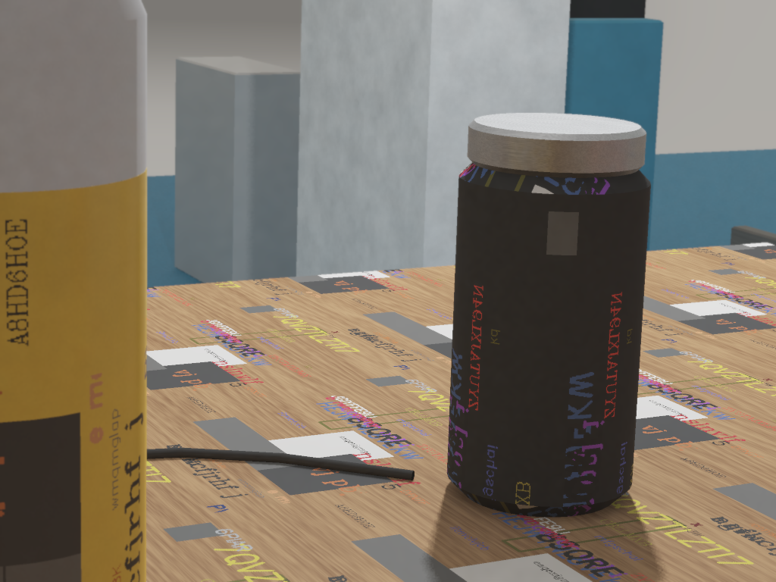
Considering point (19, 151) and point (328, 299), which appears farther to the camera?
point (328, 299)

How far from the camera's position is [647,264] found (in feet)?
3.594

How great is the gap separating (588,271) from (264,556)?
14.6cm

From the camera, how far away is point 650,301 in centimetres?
99.4

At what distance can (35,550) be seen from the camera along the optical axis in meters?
0.408

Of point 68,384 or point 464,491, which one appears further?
point 464,491

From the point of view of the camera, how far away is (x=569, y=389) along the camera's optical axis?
2.060 feet

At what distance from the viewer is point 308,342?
881 mm

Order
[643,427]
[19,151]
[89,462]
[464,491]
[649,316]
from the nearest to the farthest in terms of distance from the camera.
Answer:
[19,151] < [89,462] < [464,491] < [643,427] < [649,316]

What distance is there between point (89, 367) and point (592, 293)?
25.5cm

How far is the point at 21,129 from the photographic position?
387 millimetres

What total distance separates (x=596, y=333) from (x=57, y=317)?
10.61 inches

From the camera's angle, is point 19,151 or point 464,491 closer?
point 19,151

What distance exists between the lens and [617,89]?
285.7 cm

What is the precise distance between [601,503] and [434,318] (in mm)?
306

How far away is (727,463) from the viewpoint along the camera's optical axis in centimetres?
71.2

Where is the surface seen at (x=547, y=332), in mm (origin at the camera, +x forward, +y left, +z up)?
(623, -55, -14)

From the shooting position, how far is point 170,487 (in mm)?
663

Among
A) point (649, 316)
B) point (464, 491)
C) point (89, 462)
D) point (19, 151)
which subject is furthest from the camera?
point (649, 316)

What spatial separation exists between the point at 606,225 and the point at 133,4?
0.826ft

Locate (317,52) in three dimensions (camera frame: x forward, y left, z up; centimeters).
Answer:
(264.7, 10.4, 34.9)

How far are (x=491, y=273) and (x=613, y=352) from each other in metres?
0.051

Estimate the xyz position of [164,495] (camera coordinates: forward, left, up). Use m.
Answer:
(0.654, 0.081, -0.074)
